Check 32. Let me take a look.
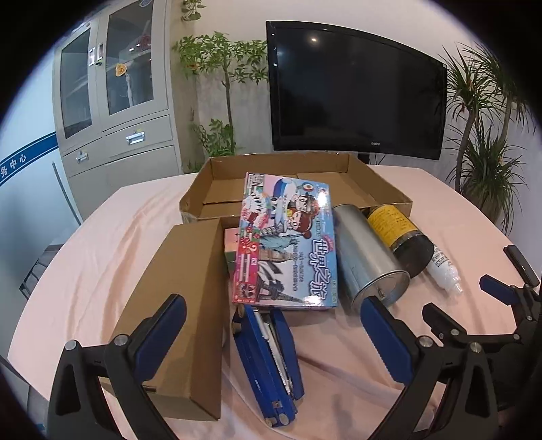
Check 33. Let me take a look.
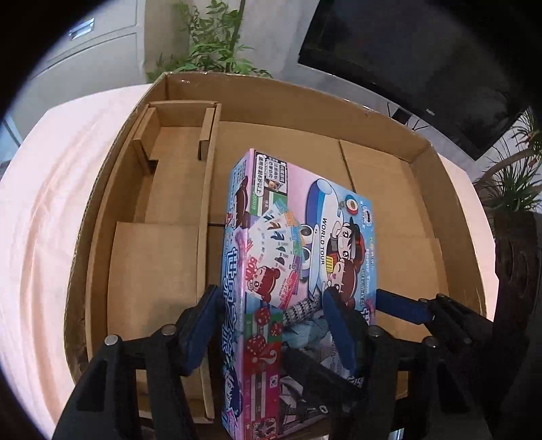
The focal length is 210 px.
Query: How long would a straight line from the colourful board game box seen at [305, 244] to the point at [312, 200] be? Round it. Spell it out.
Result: Three centimetres
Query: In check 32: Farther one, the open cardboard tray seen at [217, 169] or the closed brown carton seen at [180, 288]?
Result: The open cardboard tray
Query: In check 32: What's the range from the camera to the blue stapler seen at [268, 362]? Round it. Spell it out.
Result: Eighteen centimetres
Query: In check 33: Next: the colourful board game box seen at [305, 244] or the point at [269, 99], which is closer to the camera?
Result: The colourful board game box seen at [305, 244]
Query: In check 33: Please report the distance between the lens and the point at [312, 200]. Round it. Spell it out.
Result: Fourteen centimetres
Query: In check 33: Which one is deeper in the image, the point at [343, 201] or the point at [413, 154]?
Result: The point at [413, 154]
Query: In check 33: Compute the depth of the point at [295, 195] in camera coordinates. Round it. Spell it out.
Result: Thirteen centimetres
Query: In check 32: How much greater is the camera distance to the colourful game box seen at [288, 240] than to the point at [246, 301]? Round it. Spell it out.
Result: Four centimetres
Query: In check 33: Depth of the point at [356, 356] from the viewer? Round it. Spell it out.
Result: Seven centimetres
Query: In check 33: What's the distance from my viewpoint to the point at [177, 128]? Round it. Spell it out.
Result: Nineteen centimetres
